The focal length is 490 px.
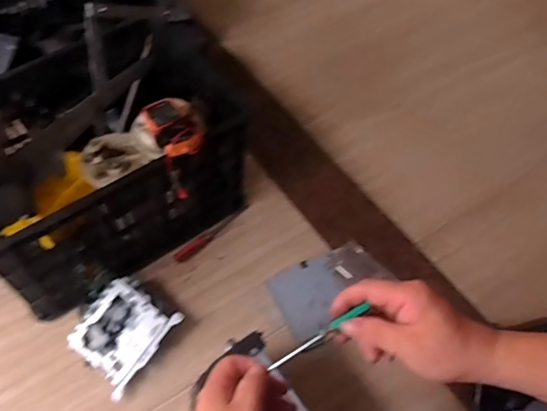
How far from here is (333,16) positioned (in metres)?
1.493

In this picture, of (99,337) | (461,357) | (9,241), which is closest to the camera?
(461,357)

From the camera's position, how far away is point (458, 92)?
153.0 centimetres

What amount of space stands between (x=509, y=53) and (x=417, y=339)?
4.363ft

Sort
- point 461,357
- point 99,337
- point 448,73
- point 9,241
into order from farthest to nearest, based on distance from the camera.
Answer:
point 448,73, point 99,337, point 9,241, point 461,357

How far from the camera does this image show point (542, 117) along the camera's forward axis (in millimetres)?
1479

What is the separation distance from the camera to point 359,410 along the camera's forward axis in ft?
2.756

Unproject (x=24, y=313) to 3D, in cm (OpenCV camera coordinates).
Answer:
(-47.8, 20.7, 89.0)

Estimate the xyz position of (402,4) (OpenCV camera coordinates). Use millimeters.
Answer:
(364, -576, 1466)

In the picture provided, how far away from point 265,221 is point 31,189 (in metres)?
0.482

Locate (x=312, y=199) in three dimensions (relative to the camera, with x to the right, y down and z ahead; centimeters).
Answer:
(7.7, -1.2, 104.9)

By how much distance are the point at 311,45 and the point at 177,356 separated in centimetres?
104.8

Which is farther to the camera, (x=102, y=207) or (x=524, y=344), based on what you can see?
(x=102, y=207)

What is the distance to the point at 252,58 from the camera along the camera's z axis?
1.492 metres

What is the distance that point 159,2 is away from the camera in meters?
1.218

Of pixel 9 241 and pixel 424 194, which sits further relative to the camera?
pixel 424 194

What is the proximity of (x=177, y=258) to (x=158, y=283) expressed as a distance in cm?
7.0

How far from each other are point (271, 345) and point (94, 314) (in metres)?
0.321

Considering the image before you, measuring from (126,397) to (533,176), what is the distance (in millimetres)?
1188

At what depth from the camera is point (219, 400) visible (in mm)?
415

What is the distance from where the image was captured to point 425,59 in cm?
151.1

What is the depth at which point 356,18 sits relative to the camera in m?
1.504

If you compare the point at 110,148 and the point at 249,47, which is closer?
the point at 110,148
